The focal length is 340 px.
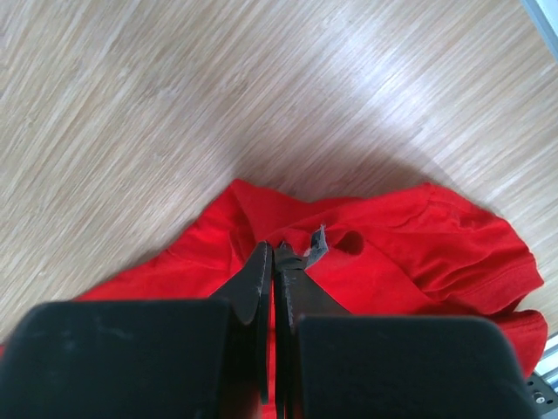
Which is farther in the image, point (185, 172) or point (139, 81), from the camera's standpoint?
point (185, 172)

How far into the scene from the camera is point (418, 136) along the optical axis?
0.227 metres

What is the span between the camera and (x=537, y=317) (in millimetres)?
258

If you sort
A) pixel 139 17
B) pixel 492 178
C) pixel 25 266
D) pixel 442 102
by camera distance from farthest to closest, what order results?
1. pixel 25 266
2. pixel 492 178
3. pixel 442 102
4. pixel 139 17

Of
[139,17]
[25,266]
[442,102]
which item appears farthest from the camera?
[25,266]

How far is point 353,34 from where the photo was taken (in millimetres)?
199

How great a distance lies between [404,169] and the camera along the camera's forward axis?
9.31 inches

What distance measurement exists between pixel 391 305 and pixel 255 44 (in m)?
0.217

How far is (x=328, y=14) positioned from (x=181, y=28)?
0.277 feet

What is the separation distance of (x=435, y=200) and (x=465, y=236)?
0.040m

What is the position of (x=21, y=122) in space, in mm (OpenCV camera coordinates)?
(-165, -55, 215)

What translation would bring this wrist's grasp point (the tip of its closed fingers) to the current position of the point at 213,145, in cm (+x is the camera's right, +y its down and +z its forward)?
(-4.2, -6.0, 7.6)

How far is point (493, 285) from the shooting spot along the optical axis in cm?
25.4

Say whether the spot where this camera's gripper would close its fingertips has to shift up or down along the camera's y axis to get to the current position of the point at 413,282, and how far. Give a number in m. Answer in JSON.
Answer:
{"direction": "down", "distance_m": 0.039}

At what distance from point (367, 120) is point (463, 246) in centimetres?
11.9

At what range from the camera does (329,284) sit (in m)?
0.271

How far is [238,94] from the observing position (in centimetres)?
21.2

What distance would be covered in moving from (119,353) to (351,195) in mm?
224

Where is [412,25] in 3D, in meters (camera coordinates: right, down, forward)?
(0.077, -0.107, 0.197)

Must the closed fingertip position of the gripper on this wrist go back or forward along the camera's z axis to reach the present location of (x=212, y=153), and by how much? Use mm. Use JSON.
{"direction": "forward", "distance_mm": 78}

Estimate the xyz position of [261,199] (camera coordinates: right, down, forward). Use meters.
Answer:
(-0.012, -0.006, 0.229)

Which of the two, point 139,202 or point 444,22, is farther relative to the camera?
point 139,202

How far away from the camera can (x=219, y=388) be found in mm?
35

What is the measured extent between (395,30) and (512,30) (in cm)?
7.0

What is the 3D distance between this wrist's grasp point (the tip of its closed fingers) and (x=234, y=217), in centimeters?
9.9

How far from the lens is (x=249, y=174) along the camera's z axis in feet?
0.770

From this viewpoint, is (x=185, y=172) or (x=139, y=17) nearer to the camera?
(x=139, y=17)
